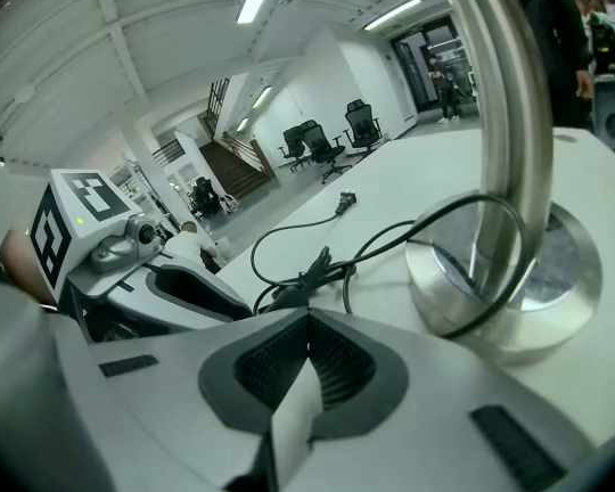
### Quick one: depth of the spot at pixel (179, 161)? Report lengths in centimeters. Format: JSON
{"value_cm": 394.0}

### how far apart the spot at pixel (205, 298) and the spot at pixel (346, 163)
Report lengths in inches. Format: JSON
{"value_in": 137.6}

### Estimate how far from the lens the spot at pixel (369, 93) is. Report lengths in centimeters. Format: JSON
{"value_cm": 245.4}

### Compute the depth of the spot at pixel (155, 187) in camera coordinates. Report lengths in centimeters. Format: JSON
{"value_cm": 207.5}

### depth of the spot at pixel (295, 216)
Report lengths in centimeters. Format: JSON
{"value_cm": 34.2}

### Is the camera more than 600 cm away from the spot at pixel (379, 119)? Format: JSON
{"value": false}

